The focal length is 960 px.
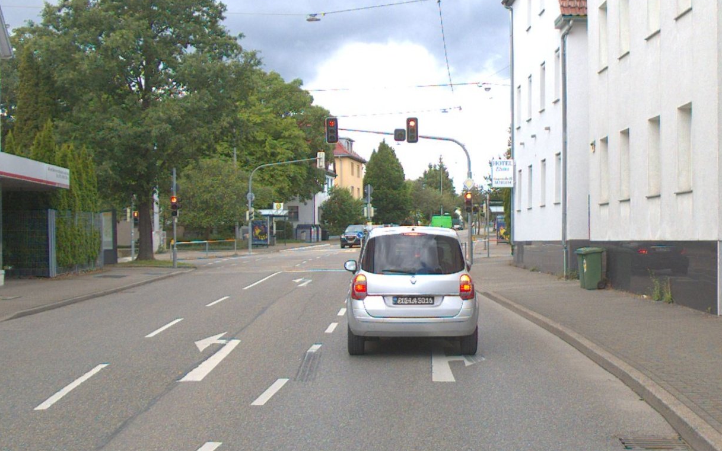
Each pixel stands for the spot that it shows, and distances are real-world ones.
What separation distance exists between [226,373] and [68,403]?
1.95 metres

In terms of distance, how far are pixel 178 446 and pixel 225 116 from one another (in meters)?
37.4

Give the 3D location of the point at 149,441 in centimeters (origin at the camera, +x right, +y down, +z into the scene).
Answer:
(-154, 152, 718)

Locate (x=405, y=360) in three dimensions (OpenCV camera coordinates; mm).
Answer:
(544, 1568, 11691)

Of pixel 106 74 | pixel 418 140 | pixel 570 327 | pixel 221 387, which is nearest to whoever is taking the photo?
pixel 221 387

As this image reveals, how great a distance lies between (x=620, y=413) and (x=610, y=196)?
49.2 feet

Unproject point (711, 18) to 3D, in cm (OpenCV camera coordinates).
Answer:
(579, -328, 1547)

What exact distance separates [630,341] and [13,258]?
24.8 meters

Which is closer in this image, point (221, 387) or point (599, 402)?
point (599, 402)

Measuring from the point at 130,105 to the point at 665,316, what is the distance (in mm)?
32200

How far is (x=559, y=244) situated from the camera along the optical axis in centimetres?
2817

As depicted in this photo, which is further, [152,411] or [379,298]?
[379,298]

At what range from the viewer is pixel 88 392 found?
972 cm

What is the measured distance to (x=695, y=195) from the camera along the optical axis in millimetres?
16303

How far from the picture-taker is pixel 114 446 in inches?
278

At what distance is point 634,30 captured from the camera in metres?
20.0

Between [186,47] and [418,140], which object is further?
[186,47]

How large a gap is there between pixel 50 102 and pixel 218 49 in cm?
988

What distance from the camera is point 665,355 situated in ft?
35.8

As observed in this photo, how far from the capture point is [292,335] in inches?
571

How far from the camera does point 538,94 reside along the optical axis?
103ft

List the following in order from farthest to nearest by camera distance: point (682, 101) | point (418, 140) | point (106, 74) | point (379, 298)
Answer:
point (106, 74) > point (418, 140) > point (682, 101) > point (379, 298)

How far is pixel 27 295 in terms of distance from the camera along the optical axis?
2517 centimetres
